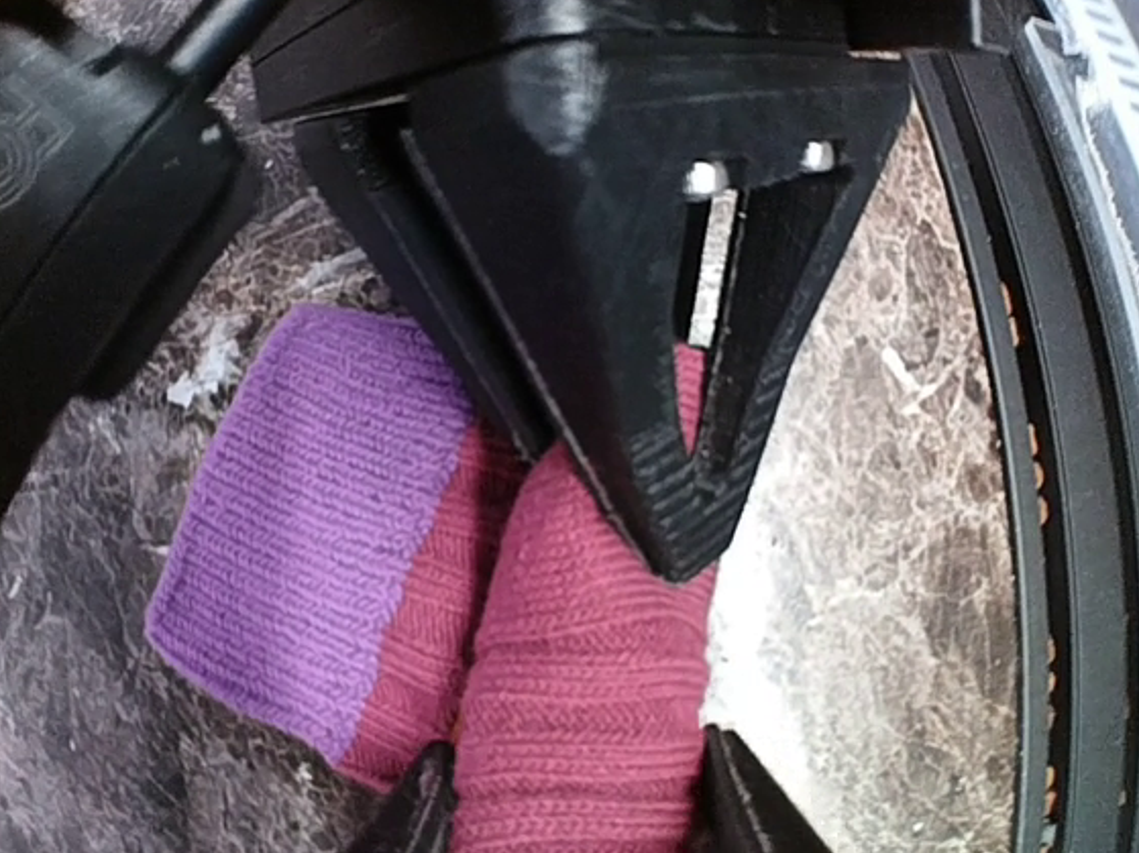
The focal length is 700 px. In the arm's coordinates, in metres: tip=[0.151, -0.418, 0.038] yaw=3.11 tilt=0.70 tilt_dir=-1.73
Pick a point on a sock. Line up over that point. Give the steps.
Sock: at (587, 687)
Going straight down, the gripper lands at: (582, 760)
Error right in the image ≈ 0.000 m
Error up in the image ≈ 0.013 m
Image right, in the arm's axes = (cos(yaw), sin(yaw)) = (cos(3.11), sin(3.11)) = (-1.000, 0.032)
Image up, in the arm's axes = (-sin(yaw), cos(yaw)) = (-0.032, -1.000)
Move = error right × image right + error up × image up = 0.000 × (-1.000, 0.032) + 0.013 × (-0.032, -1.000) = (0.000, -0.013) m
Target = tip + move = (0.151, -0.418) + (0.000, -0.013) = (0.151, -0.431) m
Length of the move = √(0.000² + (-0.013)²) = 0.013 m
Lined up already (within 0.02 m)? 0.013 < 0.02, so yes
